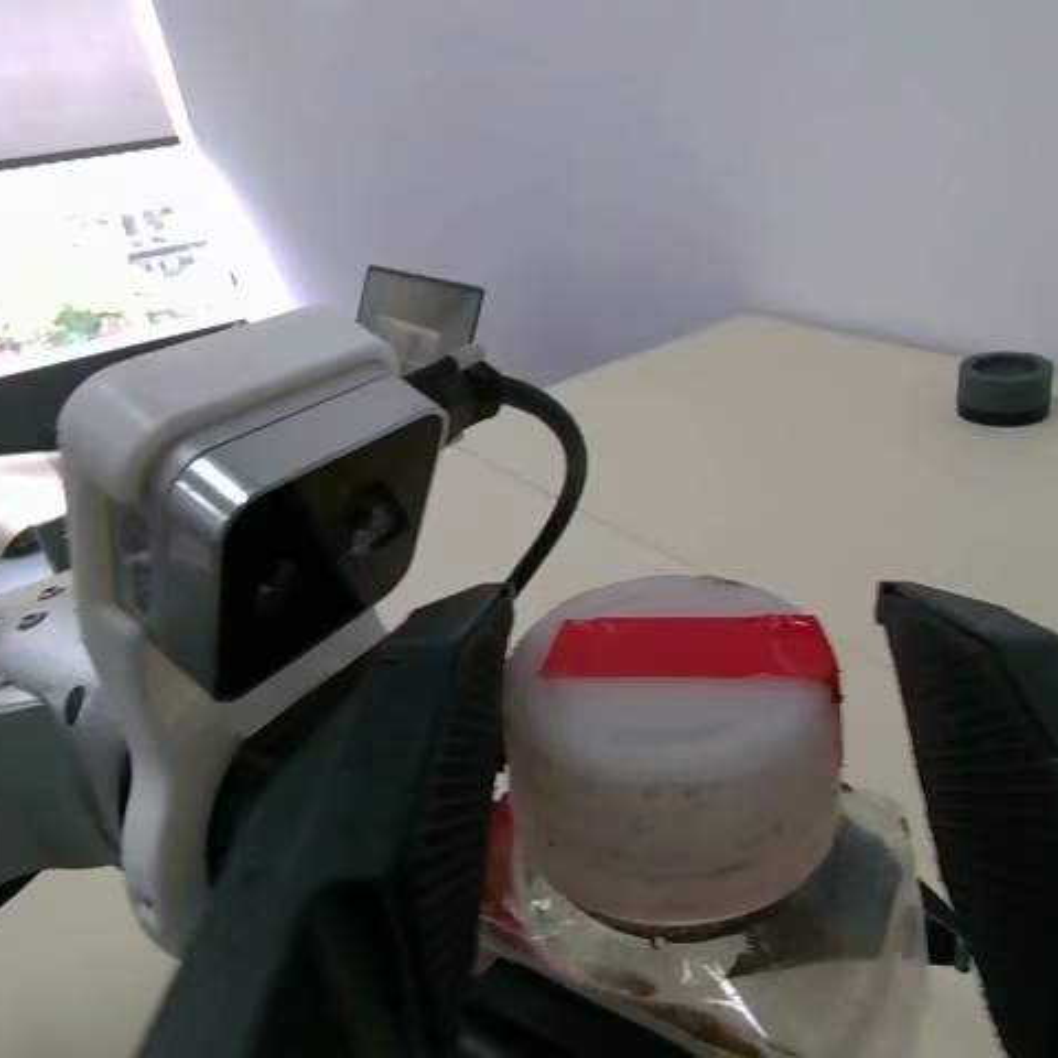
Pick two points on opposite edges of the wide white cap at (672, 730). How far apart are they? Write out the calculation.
Physical span: about 4.1 cm
Opposite edges: (662, 579), (686, 924)
Apparent span = sqrt((686 - 662)^2 + (924 - 579)^2) = 346 px
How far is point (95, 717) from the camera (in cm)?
16.0
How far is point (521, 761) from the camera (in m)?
0.099
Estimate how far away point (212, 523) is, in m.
0.106
